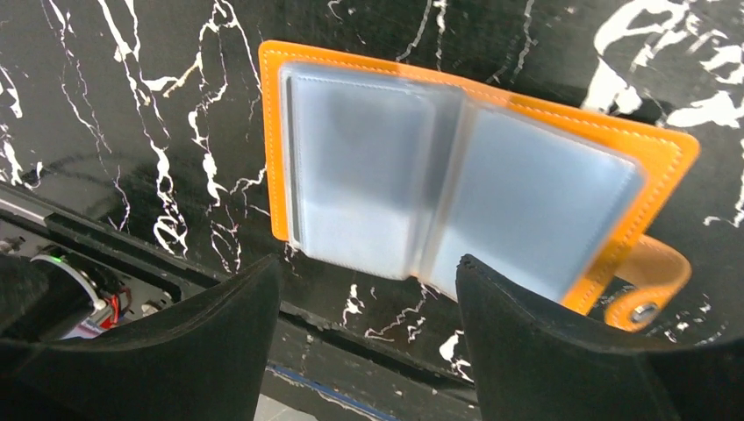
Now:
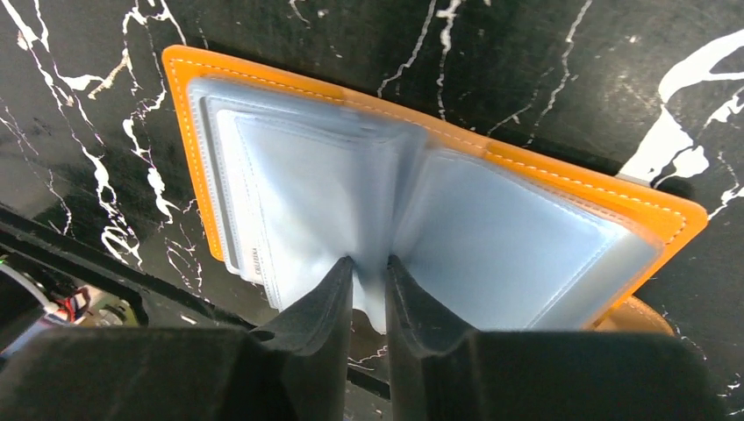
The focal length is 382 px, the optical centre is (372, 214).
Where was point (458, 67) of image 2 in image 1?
[451, 42]
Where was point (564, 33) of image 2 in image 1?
[523, 9]
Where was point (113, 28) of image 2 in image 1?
[192, 37]
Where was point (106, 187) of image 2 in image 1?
[165, 176]
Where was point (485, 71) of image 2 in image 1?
[471, 43]
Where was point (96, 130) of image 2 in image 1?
[165, 124]
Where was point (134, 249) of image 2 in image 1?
[182, 237]
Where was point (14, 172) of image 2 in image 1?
[87, 172]
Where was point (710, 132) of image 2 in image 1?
[636, 75]
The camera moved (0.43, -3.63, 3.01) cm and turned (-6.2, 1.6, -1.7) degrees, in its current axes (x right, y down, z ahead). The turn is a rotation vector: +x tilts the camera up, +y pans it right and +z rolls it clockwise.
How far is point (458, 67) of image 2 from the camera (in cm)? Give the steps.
Match in image 1: (451, 42)
Lens distortion: small
Corrected for the turn = (451, 42) rotated by (6.2, -1.6, 1.7) degrees = (450, -7)
Parallax in y = -7 − 67 = -74 px
Pixels from centre = -7 − 214 = -221 px
Depth = (focal length × move down − pixels from centre × move ahead) ÷ parallax = (382 × (-3.63) − (-221) × 3.01) ÷ (-74) = (-1386.66 − (-665.21)) ÷ (-74) = -721.45 ÷ (-74) = 9.7 cm
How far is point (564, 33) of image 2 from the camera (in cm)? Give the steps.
Match in image 1: (523, 9)
Lens distortion: small
Corrected for the turn = (523, 9) rotated by (6.2, -1.6, 1.7) degrees = (527, -40)
Parallax in y = -40 − 33 = -73 px
Pixels from centre = -40 − 214 = -254 px
Depth = (focal length × move down − pixels from centre × move ahead) ÷ parallax = (382 × (-3.63) − (-254) × 3.01) ÷ (-73) = (-1386.66 − (-764.54)) ÷ (-73) = -622.12 ÷ (-73) = 8.5 cm
